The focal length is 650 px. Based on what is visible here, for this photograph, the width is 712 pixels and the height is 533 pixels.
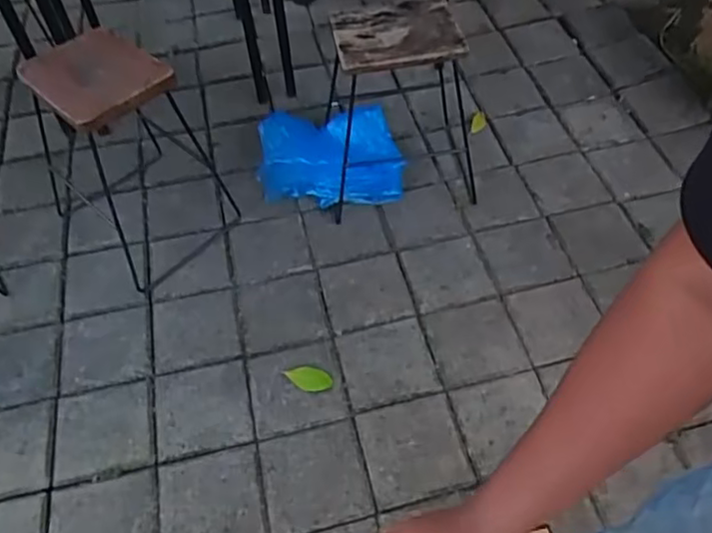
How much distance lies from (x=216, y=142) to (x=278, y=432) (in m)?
1.00

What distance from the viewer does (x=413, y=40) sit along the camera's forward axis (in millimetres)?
1498

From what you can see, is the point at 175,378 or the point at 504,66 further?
the point at 504,66

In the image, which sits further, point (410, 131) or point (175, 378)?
point (410, 131)

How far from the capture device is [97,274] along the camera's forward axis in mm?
1733

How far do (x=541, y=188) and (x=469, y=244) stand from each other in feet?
1.01

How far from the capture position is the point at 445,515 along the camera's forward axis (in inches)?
20.46

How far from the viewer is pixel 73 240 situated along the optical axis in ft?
6.00

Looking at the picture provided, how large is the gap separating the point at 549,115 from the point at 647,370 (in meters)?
1.78

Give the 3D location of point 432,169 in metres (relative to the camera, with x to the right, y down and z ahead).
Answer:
(0.226, -0.286, 1.897)

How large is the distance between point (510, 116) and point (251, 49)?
37.56 inches

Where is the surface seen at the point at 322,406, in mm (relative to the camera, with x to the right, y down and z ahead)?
(-76, 315, 1490)

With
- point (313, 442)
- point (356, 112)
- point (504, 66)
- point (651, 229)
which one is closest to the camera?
point (313, 442)

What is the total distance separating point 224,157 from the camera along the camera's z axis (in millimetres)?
1984

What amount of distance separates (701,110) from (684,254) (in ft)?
6.11

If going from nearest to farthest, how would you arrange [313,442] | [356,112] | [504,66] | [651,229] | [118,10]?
1. [313,442]
2. [651,229]
3. [356,112]
4. [504,66]
5. [118,10]

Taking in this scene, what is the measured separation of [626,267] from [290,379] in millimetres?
909

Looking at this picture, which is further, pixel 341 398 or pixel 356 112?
pixel 356 112

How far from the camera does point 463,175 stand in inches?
75.24

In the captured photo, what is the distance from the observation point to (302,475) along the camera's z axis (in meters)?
1.39

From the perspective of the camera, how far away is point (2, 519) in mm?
1361

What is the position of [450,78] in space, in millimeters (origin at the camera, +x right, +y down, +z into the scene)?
(320, -634, 2162)

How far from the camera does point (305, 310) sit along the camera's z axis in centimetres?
166.8
